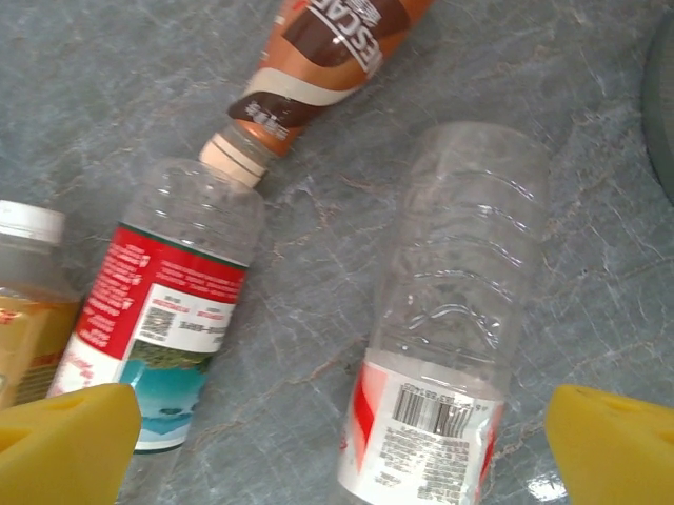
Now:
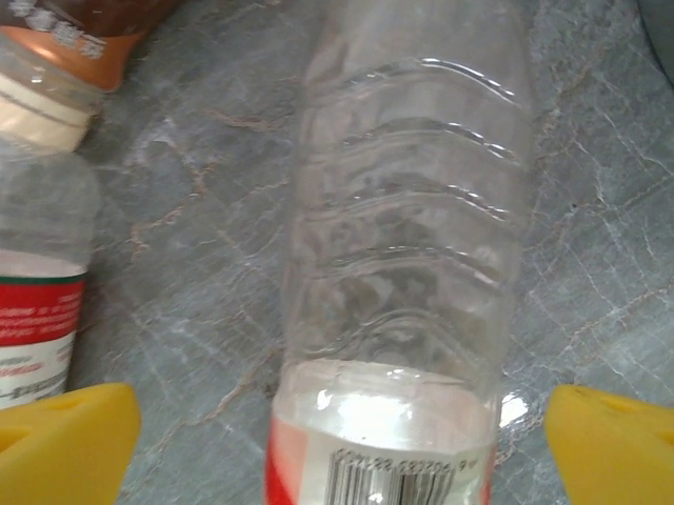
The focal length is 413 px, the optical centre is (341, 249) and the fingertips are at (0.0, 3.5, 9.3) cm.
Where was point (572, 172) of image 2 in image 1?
[586, 246]
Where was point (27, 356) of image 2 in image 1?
[219, 309]
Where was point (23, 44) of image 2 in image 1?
[245, 129]
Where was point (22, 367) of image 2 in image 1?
[216, 315]
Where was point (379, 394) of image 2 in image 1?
[433, 355]
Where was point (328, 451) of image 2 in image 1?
[399, 384]
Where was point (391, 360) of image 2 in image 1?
[442, 337]
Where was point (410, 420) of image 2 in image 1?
[449, 373]
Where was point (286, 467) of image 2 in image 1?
[371, 393]
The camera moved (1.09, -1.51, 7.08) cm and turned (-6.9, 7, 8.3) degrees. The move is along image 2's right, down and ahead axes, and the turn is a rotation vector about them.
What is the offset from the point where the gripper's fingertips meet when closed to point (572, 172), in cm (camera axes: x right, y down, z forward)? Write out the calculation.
Same point in image 1: (586, 246)
Lens distortion: small
Without the rotation = (586, 246) rotated by (6.9, -7, -8.3) degrees = (519, 168)
Disparity in x = 519 - 572 = -53 px
Pixels from centre = 519 - 341 = 178 px
Depth = (focal length * move right - pixels from centre * move ahead) / disparity = (413 * 1.09 - 178 * 7.08) / (-53) = (450.17 - 1260.24) / (-53) = -810.07 / (-53) = 15.3 cm
Right of the camera: about 8.7 cm
Down from the camera: about -2.9 cm
From the fingertips = (right, down, depth) - fingertips = (8.7, -2.9, 15.3) - (0.0, 3.5, 9.3) = (8.7, -6.4, 6.0) cm
Would the fingertips close on that exact spot? no
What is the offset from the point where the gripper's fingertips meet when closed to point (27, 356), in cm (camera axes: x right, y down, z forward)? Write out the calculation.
Same point in image 1: (219, 309)
Lens distortion: small
Without the rotation = (219, 309) rotated by (6.9, -7, -8.3) degrees = (171, 282)
Disparity in x = 171 - 27 = 144 px
Pixels from centre = 171 - 341 = -170 px
Depth = (focal length * move right - pixels from centre * move ahead) / disparity = (413 * 1.09 - (-170) * 7.08) / 144 = (450.17 - (-1203.6)) / 144 = 1653.77 / 144 = 11.5 cm
Right of the camera = (x - centre x) * depth / focal length = (27 - 341) * 11.5 / 413 = -8.7 cm
Down from the camera = (y - centre y) * depth / focal length = (356 - 249) * 11.5 / 413 = 3.0 cm
From the fingertips = (right, down, depth) - fingertips = (-8.7, 3.0, 11.5) - (0.0, 3.5, 9.3) = (-8.7, -0.5, 2.2) cm
Would the fingertips close on that exact spot? no
